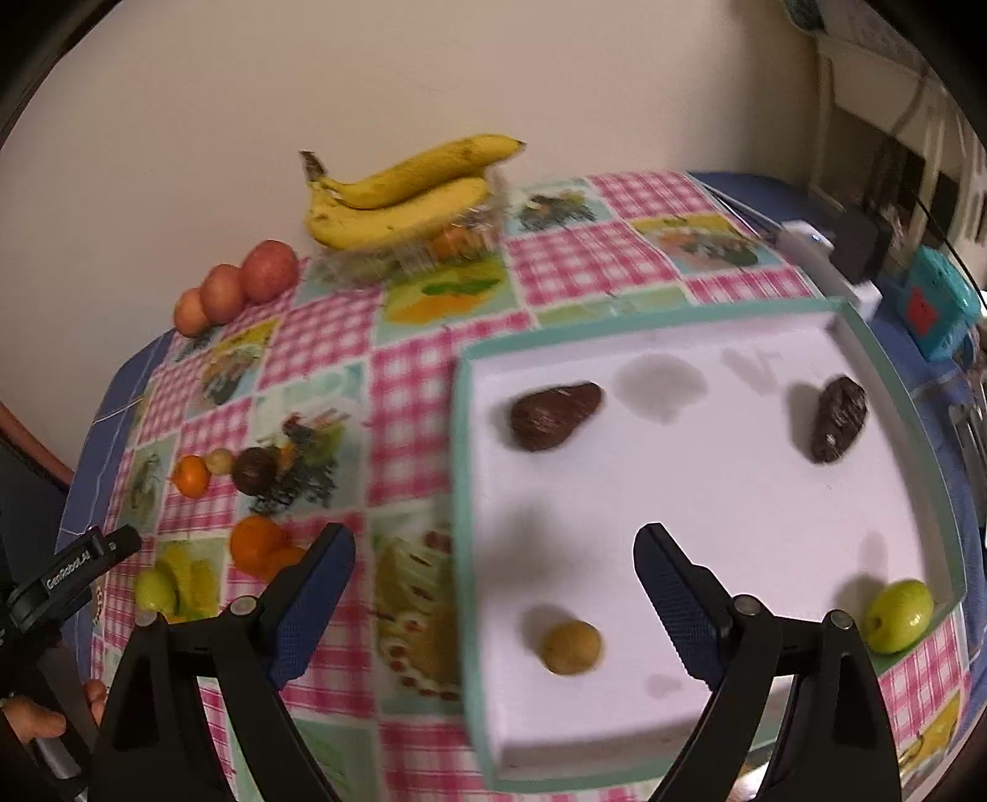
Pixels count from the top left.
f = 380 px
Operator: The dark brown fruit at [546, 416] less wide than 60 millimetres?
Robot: yes
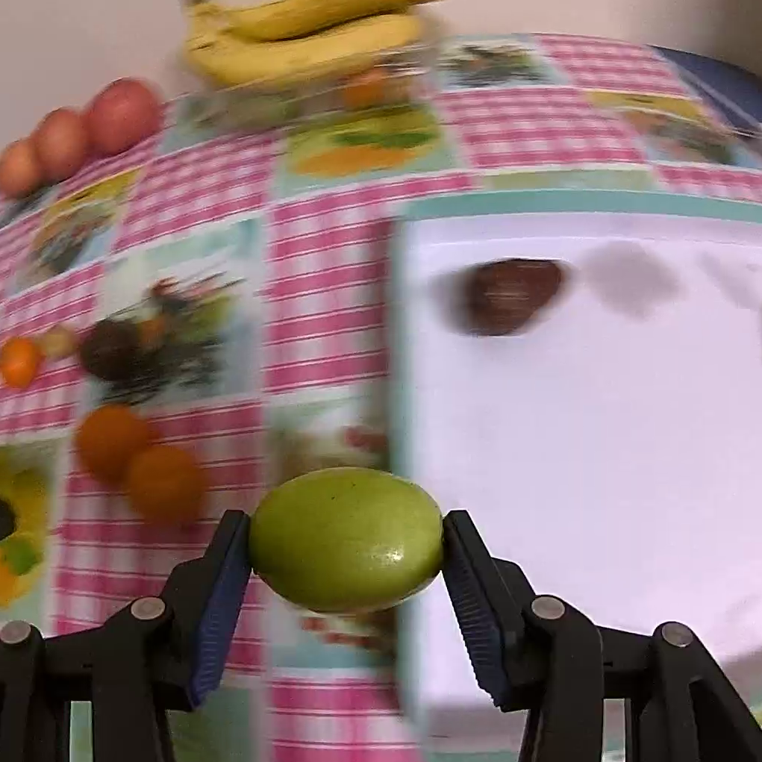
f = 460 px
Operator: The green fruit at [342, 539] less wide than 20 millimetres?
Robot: no
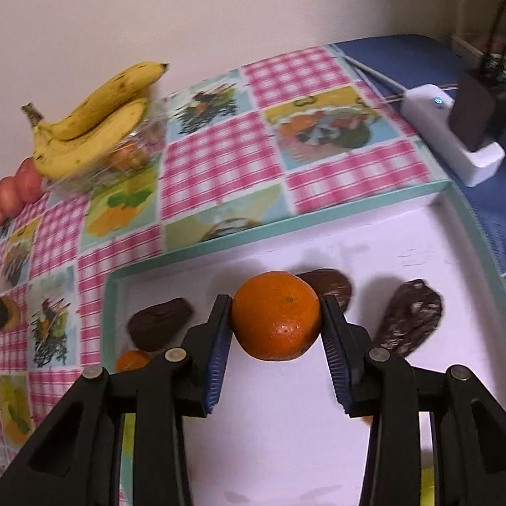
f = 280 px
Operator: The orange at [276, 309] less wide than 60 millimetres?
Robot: yes
